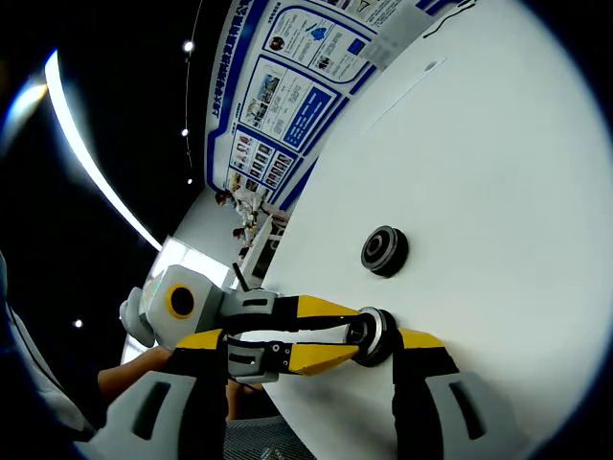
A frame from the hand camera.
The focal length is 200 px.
The depth of point 453,269 is 4.1 inches.
Point 307,240 lies at roughly 17.0 inches from the camera.
Point 362,318 lies at roughly 5.3 inches from the camera.
